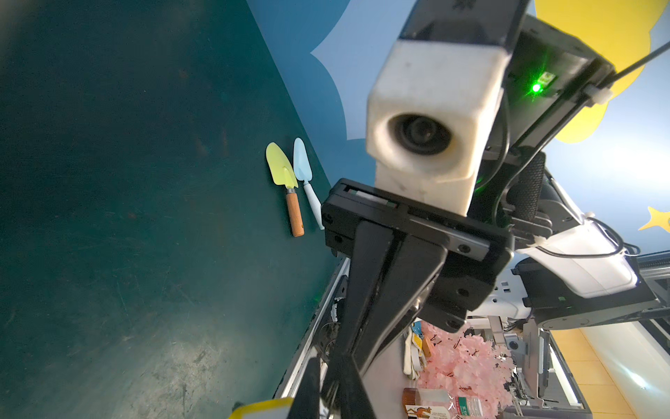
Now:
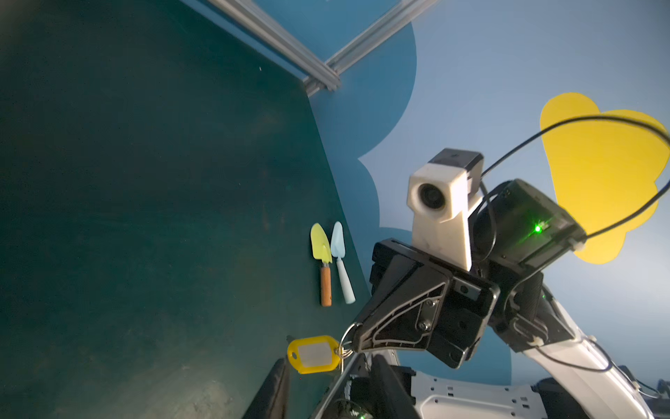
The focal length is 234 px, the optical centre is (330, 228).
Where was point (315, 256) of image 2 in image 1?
[276, 181]
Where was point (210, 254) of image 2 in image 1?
[123, 194]
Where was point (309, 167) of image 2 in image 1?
[249, 68]
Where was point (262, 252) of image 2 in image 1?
[204, 184]
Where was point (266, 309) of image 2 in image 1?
[225, 250]
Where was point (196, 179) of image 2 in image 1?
[59, 82]
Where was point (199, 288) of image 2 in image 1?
[118, 240]
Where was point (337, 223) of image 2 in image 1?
[297, 140]
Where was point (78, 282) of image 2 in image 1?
out of view
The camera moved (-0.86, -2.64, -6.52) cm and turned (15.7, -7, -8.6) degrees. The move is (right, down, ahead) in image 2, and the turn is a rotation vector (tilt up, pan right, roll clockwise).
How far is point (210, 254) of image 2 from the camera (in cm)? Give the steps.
Match in image 1: (123, 194)
Lens distortion: small
With the camera's turn undone = (123, 194) rotated by (-15.7, 7, 8.6) degrees = (174, 233)
Parallax in x = 174 - 210 = -36 px
Pixels from centre = 174 - 330 = -156 px
Depth = (focal length * move right - pixels from centre * move ahead) / parallax = (234 * (-0.86) - (-156) * (-6.52)) / (-36) = (-201.24 - 1017.12) / (-36) = -1218.36 / (-36) = 33.8 cm
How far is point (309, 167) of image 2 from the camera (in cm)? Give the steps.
Match in image 1: (249, 68)
Lens distortion: small, but non-square pixels can throw off triangulation
Depth by eye ~ 61.3 cm
